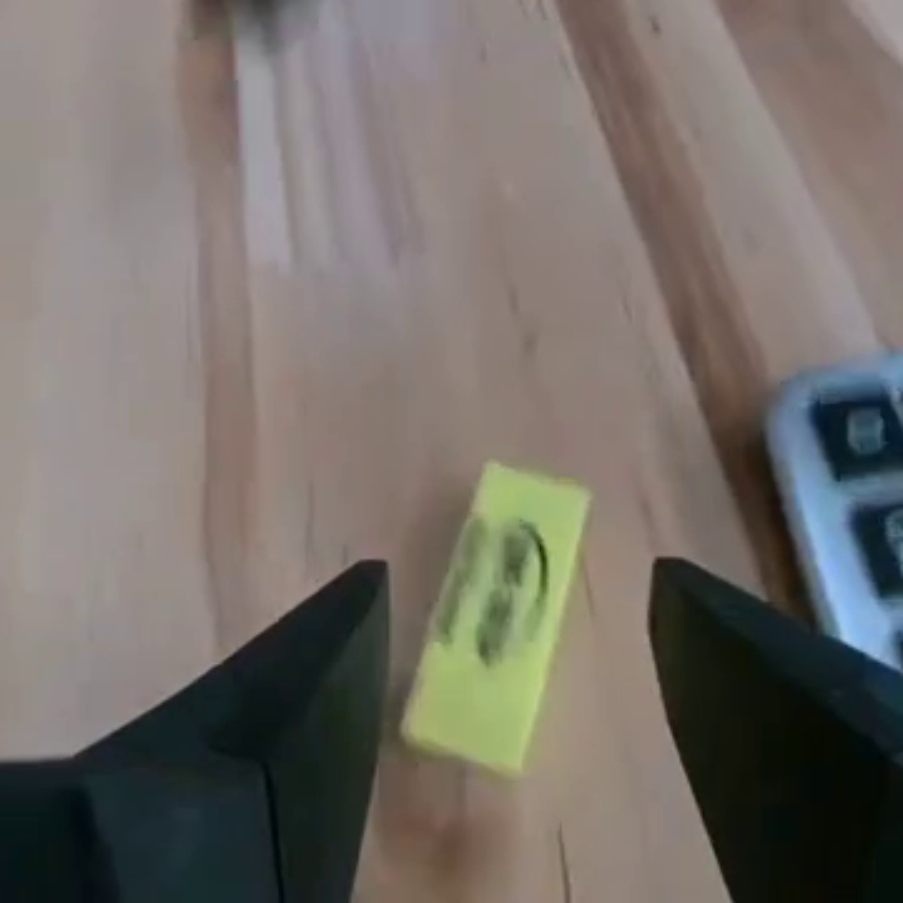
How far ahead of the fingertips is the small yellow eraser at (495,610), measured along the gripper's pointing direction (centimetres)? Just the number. 2.2
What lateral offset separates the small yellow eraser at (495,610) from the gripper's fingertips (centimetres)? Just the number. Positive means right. -0.4
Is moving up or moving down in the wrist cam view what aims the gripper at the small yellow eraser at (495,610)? down
